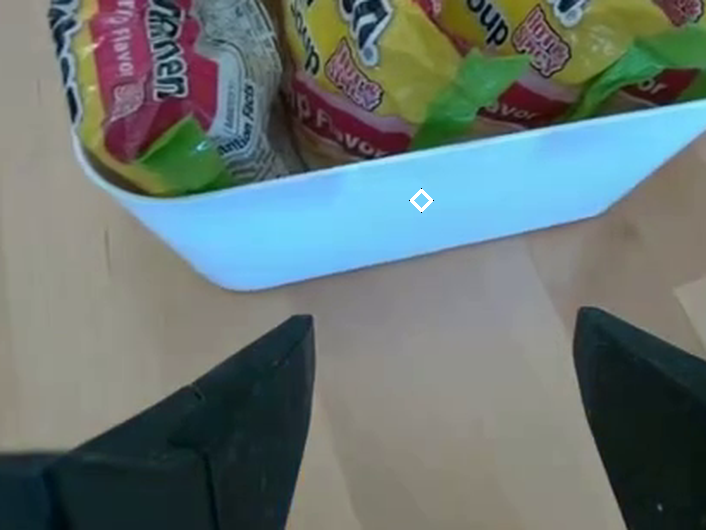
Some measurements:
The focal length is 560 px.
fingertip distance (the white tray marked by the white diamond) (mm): 62
